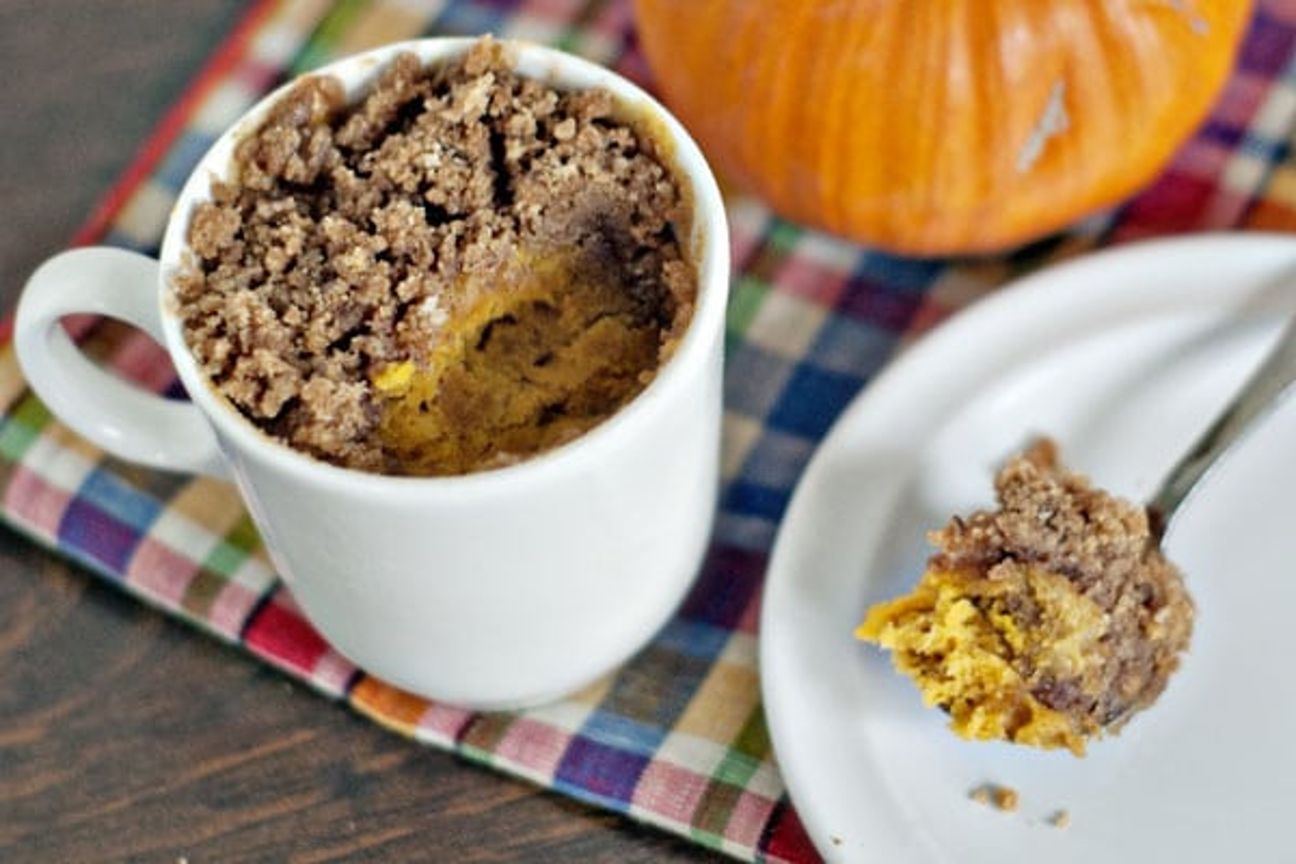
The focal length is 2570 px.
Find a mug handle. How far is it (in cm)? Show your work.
Position in the image: (98, 385)
Edge pixels: (46, 262), (173, 469)
Span in the image = sqrt((173 - 46)^2 + (469 - 262)^2) = 243 px
Actual span ≈ 3.7 cm
Depth = focal length * actual span / span in the image = 2570 * 3.7 / 243 = 39.1 cm
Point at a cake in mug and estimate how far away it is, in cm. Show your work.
Position in the image: (439, 266)
Edge pixels: (180, 305), (685, 232)
Span in the image = sqrt((685 - 180)^2 + (305 - 232)^2) = 510 px
Actual span ≈ 7.5 cm
Depth = focal length * actual span / span in the image = 2570 * 7.5 / 510 = 37.8 cm
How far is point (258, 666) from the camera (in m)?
0.429
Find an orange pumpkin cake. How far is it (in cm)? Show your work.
Position in the image: (1042, 614)
Edge pixels: (903, 670), (1167, 562)
Span in the image = sqrt((1167 - 903)^2 + (670 - 562)^2) = 285 px
Actual span ≈ 4.4 cm
Depth = focal length * actual span / span in the image = 2570 * 4.4 / 285 = 39.7 cm
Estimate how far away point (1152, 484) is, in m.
0.432
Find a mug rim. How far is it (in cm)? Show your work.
Position in the image: (530, 465)
Edge pixels: (163, 327), (724, 227)
Span in the image = sqrt((724 - 163)^2 + (327 - 227)^2) = 570 px
Actual span ≈ 8.2 cm
Depth = focal length * actual span / span in the image = 2570 * 8.2 / 570 = 37.0 cm
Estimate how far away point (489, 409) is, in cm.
38.0
